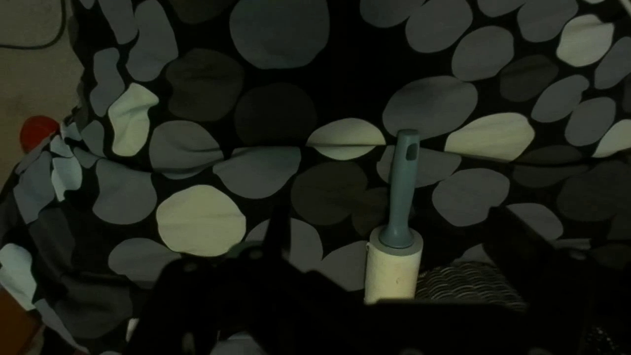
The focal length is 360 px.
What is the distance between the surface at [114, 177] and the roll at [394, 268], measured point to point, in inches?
12.9 inches
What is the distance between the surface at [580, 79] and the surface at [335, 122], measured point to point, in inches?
9.4 inches
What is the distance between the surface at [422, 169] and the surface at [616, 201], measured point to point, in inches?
9.5 inches
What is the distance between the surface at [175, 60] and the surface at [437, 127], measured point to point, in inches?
10.4 inches
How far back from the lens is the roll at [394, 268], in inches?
15.8 inches
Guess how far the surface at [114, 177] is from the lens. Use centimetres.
40.4 centimetres
